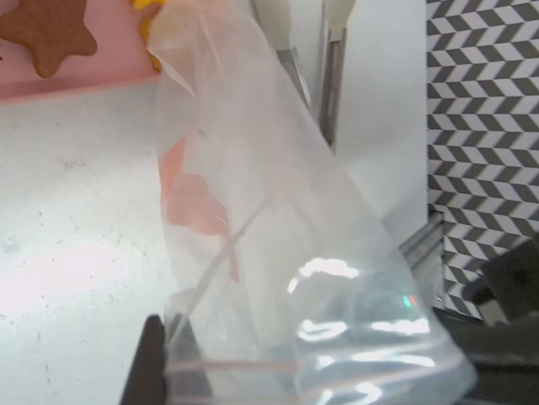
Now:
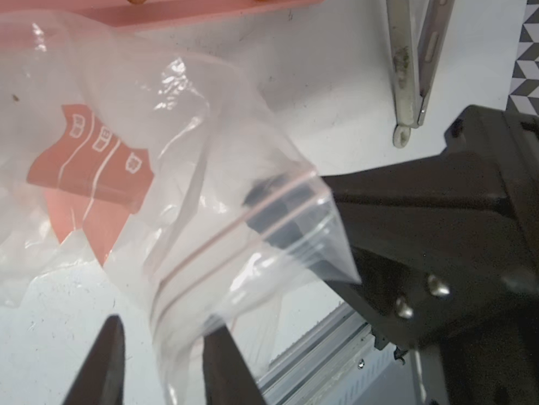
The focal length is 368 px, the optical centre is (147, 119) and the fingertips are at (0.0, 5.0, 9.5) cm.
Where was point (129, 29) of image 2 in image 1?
[40, 96]
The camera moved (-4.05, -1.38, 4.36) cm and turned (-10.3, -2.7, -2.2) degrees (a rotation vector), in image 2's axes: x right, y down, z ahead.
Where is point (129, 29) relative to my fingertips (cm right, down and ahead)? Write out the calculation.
Same point in image 1: (40, 96)
Lens distortion: small
Without the rotation = (40, 96) rotated by (10.3, 2.7, 2.2) degrees = (58, 25)
Parallax in x = 58 - 129 = -71 px
Pixels from centre = 58 - 147 = -89 px
Depth = (focal length · move right - pixels from centre · move ahead) / parallax = (368 · (-4.05) - (-89) · 4.36) / (-71) = (-1490.4 - (-388.04)) / (-71) = -1102.36 / (-71) = 15.5 cm
Right of the camera ≈ -0.8 cm
Down from the camera ≈ -3.5 cm
Offset = (right, down, depth) - fingertips = (-0.8, -3.5, 15.5) - (0.0, 5.0, 9.5) = (-0.8, -8.5, 6.0) cm
Between the fingers? no
